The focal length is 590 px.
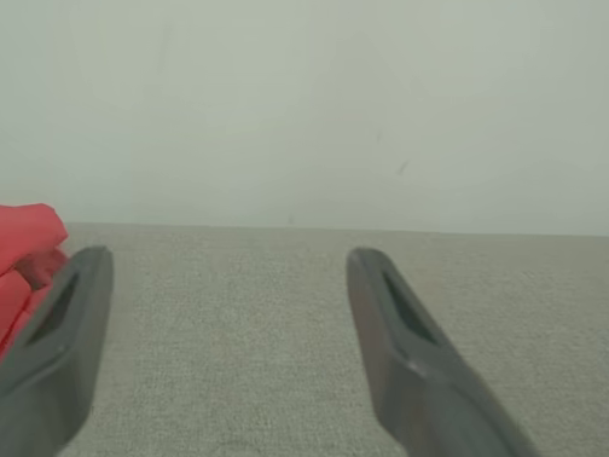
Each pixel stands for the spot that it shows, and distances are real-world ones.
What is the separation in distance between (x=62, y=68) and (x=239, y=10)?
0.611 ft

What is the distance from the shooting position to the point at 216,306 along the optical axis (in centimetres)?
36.3

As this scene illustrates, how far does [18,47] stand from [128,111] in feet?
0.41

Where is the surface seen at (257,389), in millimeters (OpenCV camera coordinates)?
(-24, 81, 301)

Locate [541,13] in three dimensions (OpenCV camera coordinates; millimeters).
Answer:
(235, -216, 631)

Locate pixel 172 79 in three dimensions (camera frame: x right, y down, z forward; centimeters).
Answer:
(-13.4, -15.1, 58.6)

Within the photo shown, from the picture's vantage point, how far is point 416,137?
2.177 feet

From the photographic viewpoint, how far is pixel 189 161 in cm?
62.6

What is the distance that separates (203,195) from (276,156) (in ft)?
0.29

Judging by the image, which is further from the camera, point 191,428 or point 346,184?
point 346,184

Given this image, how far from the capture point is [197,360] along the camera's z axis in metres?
0.32

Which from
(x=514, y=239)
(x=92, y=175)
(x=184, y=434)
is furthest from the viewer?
(x=92, y=175)

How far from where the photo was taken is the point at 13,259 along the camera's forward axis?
295 mm

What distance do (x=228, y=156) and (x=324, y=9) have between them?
0.18 meters

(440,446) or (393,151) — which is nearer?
(440,446)

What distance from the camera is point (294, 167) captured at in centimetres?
65.2

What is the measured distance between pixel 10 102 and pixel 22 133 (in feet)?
0.11

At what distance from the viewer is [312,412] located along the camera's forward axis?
0.29 m

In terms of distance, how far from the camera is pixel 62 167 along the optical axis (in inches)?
23.72

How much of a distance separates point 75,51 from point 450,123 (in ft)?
1.31

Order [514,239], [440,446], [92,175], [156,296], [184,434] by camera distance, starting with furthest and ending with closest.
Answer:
[92,175] > [514,239] > [156,296] > [184,434] > [440,446]

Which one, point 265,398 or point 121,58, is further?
point 121,58

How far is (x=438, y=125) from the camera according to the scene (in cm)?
66.2
